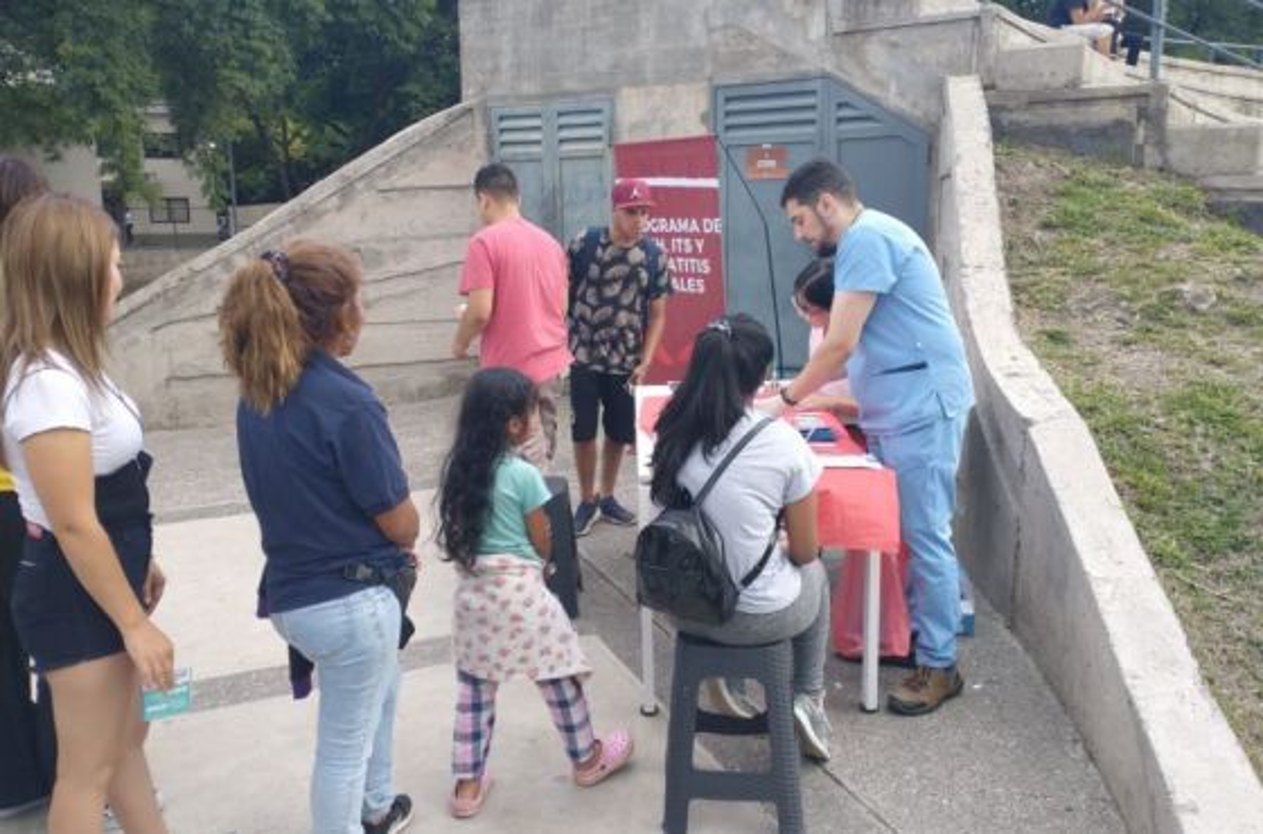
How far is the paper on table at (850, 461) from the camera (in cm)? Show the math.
Endpoints: (819, 461), (878, 461)
Physical size ≈ 19.5 cm
Size in pixels = 878 - 819 = 59 px
Focal length ≈ 1110 px
Depth = focal length × physical size / size in pixels = 1110 × 19.5 / 59 = 366.9 cm
